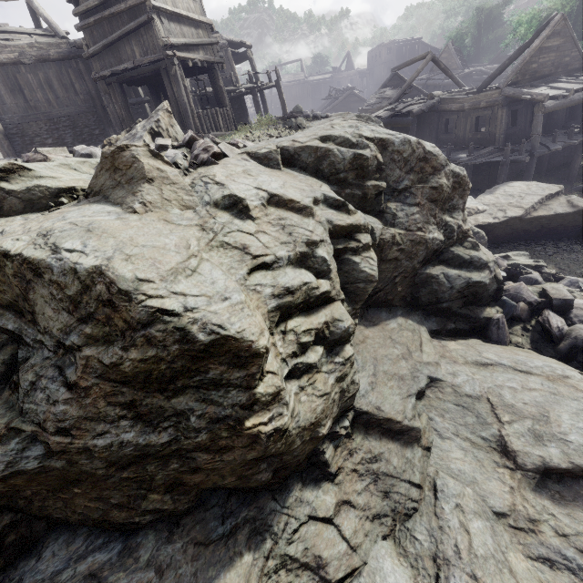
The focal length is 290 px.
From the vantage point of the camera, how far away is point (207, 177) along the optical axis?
14.1ft

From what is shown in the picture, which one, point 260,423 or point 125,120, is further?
point 125,120

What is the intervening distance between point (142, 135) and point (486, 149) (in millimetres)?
19462

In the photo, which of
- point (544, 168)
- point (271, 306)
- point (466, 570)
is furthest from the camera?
point (544, 168)

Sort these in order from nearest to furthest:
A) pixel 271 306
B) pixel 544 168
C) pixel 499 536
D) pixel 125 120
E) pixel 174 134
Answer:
pixel 271 306 → pixel 499 536 → pixel 174 134 → pixel 125 120 → pixel 544 168

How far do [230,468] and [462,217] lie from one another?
8.99 metres

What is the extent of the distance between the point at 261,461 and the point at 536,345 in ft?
28.2

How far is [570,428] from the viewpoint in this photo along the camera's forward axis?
17.1 feet

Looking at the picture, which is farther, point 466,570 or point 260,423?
point 466,570

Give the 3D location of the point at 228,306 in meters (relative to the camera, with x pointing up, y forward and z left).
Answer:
(-0.15, 2.93, 0.64)

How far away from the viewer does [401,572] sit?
4137mm

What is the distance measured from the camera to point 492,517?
15.1 ft

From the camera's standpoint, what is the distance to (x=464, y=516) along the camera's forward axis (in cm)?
445

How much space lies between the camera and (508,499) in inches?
187

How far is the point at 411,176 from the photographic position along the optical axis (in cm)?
753

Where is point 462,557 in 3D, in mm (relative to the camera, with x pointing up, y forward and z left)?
(-3722, 4086, -2394)

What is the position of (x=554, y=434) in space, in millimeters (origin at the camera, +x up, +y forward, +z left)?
(-2565, 5211, -4698)

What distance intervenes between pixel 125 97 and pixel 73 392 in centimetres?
1451

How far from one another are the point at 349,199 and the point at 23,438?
6.52m

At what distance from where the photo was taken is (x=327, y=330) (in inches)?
173

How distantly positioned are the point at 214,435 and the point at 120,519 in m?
1.81

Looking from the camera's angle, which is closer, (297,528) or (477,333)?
(297,528)

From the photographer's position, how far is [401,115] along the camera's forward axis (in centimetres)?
2370
